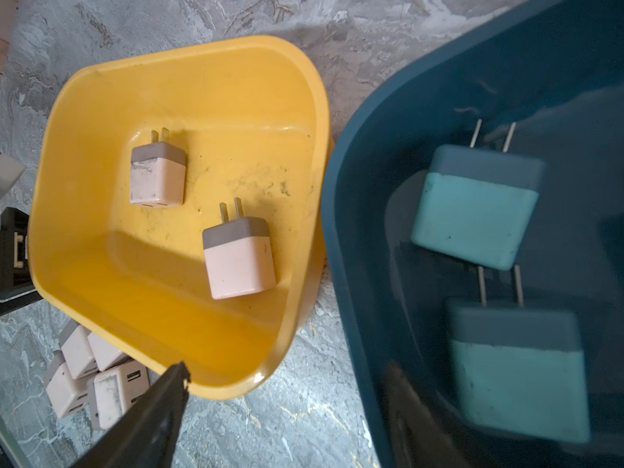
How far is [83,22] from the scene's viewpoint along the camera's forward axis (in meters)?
0.314

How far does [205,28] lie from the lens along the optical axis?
23.1 cm

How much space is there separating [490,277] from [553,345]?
0.116ft

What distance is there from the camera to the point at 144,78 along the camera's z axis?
176 mm

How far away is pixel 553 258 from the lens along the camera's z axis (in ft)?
0.433

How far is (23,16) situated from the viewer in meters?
0.390

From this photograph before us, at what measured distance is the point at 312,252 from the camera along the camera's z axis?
113mm

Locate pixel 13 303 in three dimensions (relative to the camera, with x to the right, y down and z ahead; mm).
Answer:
(-256, 56, 203)

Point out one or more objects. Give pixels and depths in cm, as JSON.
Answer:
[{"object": "dark blue box", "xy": [454, 80], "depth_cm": 10.8}]

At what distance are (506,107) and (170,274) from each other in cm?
25.0

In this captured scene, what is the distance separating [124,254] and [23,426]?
279 millimetres

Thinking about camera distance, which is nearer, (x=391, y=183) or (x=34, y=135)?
(x=391, y=183)

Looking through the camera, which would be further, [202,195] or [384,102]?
[202,195]

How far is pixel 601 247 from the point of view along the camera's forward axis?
12.7cm

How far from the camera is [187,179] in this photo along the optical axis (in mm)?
218

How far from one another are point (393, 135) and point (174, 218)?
0.187 m

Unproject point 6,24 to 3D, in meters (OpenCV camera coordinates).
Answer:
(-0.510, -0.327, 0.391)

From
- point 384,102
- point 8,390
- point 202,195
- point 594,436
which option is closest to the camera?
point 384,102
